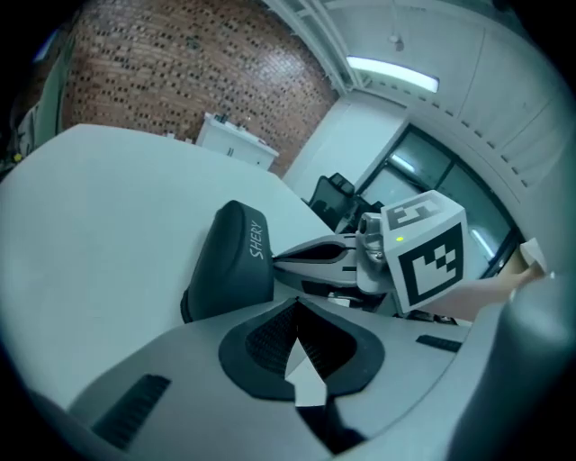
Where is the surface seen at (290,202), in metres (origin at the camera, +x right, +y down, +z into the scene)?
(-0.011, -0.098, 0.456)

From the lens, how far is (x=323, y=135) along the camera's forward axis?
7.116 ft

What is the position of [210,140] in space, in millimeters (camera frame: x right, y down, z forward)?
(-870, -951, 1138)

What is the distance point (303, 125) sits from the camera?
208.0 centimetres

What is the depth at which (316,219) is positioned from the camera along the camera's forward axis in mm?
479

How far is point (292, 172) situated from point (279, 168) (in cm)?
27.7

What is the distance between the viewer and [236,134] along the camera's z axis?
124.1cm

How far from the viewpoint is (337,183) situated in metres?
1.47

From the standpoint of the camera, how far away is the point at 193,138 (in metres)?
1.29

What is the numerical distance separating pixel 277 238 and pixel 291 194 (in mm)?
325

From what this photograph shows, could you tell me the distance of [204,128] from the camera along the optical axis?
3.809 feet

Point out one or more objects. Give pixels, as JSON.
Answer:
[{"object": "case", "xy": [229, 257]}]

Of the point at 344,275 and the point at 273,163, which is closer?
the point at 344,275

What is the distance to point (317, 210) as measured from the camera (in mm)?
1478

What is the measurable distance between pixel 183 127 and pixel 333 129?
2299 mm

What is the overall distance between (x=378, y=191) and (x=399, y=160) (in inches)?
24.97

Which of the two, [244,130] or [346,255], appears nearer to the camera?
[346,255]

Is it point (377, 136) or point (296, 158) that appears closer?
point (377, 136)
